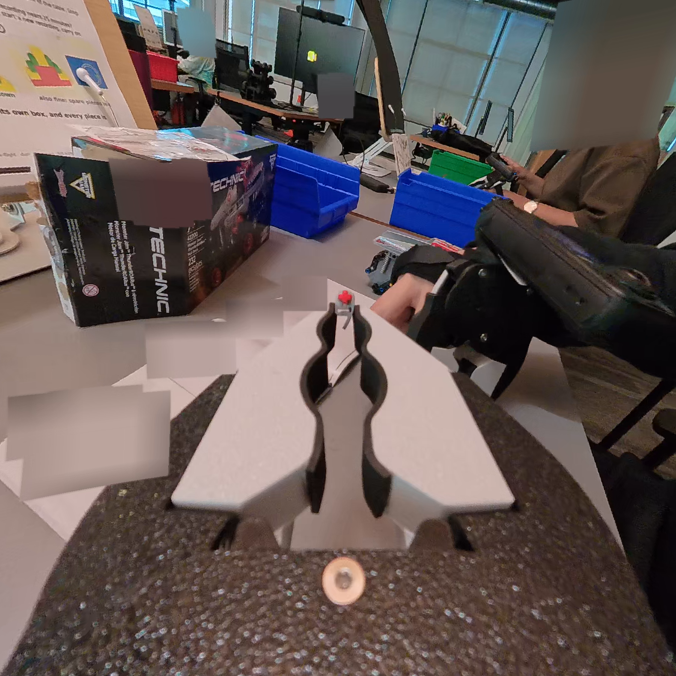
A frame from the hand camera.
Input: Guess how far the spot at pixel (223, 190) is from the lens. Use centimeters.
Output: About 36.3 cm.
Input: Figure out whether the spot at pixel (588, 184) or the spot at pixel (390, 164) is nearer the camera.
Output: The spot at pixel (588, 184).
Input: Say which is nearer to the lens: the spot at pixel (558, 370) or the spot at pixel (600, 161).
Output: The spot at pixel (558, 370).
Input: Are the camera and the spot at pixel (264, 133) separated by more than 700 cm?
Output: No.
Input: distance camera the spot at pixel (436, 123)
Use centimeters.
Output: About 335.6 cm.
